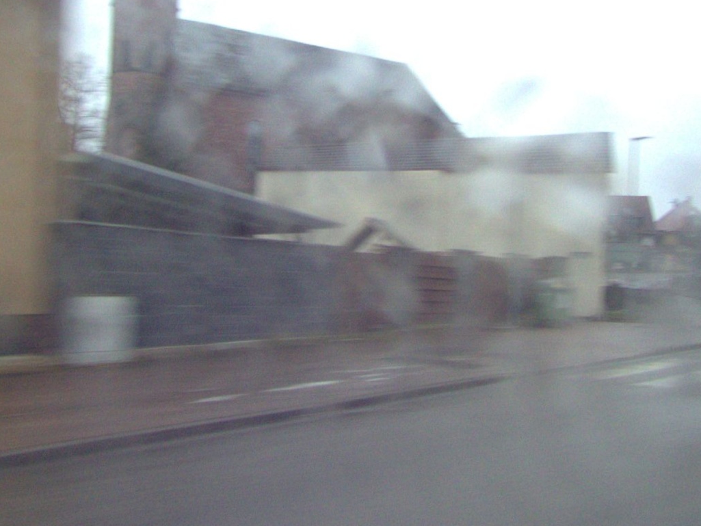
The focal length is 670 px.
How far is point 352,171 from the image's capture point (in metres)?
28.3

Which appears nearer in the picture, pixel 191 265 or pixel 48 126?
pixel 48 126

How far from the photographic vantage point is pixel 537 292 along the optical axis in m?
19.0

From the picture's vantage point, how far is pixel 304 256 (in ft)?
44.1

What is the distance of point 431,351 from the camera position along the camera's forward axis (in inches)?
454

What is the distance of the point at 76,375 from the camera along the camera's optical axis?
346 inches

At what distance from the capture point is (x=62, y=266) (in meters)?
9.80

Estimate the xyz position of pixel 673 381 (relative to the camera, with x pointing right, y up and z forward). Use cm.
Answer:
(438, -155, 945)

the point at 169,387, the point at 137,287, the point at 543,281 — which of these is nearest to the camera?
the point at 169,387

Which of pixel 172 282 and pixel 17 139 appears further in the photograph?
pixel 172 282

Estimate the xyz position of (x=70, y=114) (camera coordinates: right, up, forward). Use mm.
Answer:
(-5416, 2761, 12724)

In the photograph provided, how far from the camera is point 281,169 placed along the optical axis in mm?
29706

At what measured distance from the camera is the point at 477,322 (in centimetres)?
1716

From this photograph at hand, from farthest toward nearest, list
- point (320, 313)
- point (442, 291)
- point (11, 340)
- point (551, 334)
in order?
point (442, 291)
point (551, 334)
point (320, 313)
point (11, 340)

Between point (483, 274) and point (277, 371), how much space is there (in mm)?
10317

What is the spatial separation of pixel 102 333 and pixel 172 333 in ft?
4.83

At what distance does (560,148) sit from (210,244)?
18716 millimetres

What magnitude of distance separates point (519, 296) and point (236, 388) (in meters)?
13.2

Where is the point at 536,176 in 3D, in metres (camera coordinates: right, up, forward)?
(6.91, 3.10, 25.81)

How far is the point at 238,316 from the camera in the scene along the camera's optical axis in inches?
481

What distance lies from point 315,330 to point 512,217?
14.4 metres

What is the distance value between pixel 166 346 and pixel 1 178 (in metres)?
3.58

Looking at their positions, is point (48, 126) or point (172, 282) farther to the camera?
point (172, 282)
